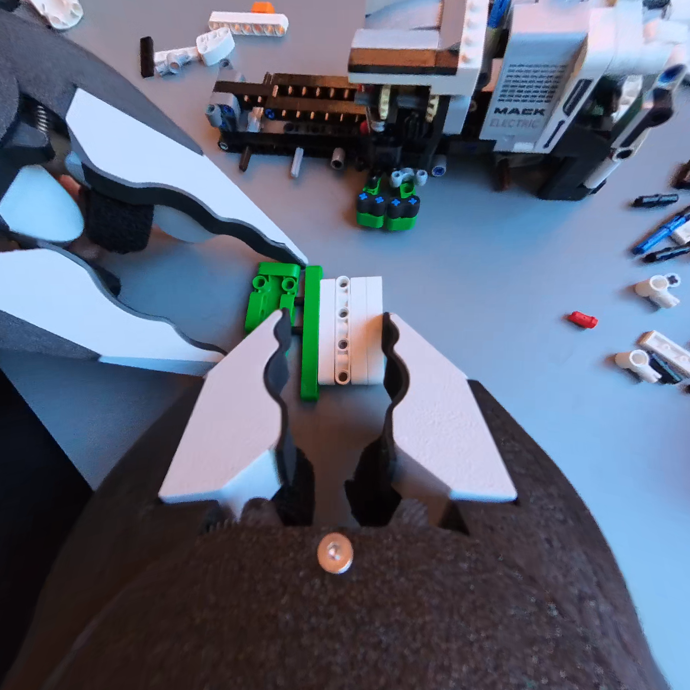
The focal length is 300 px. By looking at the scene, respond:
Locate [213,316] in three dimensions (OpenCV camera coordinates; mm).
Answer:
(-74, -16, 165)

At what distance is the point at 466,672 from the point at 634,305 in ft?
0.568

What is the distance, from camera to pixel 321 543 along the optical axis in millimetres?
51

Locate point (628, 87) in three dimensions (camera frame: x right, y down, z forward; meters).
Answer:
(0.120, -0.109, 0.130)

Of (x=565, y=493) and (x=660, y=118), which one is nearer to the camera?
(x=565, y=493)

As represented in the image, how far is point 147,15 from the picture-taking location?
217 millimetres

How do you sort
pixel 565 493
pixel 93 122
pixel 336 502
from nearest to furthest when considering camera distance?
pixel 565 493 < pixel 93 122 < pixel 336 502

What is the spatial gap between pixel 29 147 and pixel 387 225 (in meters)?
0.139

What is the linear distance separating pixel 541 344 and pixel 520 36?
11.8cm

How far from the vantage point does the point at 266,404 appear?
8.3 centimetres

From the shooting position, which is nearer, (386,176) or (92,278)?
(92,278)

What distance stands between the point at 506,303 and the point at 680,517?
0.111 meters

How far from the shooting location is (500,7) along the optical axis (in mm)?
111

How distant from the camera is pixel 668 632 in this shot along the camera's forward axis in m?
0.119

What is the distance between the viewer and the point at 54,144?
11.0cm

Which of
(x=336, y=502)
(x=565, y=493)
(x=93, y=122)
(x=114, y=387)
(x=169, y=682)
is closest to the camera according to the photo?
(x=169, y=682)

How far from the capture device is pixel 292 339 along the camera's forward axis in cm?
15.9

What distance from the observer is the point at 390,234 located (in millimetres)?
165

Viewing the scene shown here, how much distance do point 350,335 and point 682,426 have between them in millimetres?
151

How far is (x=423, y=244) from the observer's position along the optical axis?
0.162m

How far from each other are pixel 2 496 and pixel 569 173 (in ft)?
1.054

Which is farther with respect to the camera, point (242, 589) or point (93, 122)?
point (93, 122)

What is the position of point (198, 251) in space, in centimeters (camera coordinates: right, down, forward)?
(-8.7, -5.5, 17.4)
